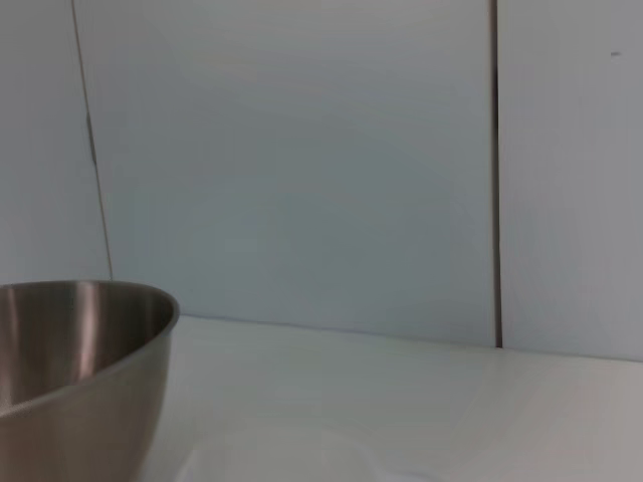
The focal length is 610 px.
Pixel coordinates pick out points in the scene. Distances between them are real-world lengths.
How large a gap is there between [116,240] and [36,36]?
221 mm

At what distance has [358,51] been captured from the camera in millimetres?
476

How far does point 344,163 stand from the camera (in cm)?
50.2

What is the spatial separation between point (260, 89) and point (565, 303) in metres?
0.300

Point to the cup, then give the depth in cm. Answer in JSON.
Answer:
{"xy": [291, 458], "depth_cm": 33.9}

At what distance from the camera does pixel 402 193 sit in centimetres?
48.5

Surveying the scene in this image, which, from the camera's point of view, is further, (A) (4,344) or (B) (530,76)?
(B) (530,76)

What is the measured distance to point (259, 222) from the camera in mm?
551

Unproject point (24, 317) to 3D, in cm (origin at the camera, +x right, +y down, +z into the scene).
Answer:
(-18.6, 4.6, 37.6)

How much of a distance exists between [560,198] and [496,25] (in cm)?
12.9

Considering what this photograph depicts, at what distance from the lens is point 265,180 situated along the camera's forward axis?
0.539 m

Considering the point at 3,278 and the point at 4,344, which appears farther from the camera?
the point at 3,278

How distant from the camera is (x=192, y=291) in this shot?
1.983 ft

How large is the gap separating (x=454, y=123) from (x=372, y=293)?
0.517 feet

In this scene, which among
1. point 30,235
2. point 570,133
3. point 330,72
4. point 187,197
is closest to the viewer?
point 570,133

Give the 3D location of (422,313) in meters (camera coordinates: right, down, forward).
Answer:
(0.078, 0.059, 0.502)

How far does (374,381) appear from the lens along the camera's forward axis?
436 millimetres

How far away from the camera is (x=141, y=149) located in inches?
23.38
